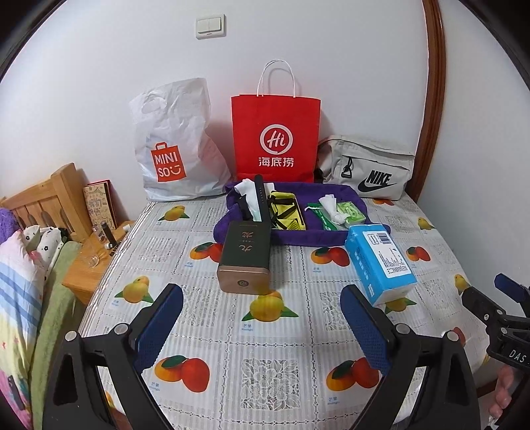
To pick up the dark green box near (246,254), how wide is it across in centimetres?
Answer: Approximately 8 centimetres
Work out how long the dark green box near (246,254) is. (Unit: centimetres)
Answer: Approximately 13 centimetres
Distance of the bench near (265,364) from the lens in centimetres?
Answer: Approximately 24 centimetres
Report the depth value at the dark green box near (246,254). (Unit: centimetres)
Answer: Approximately 31 centimetres
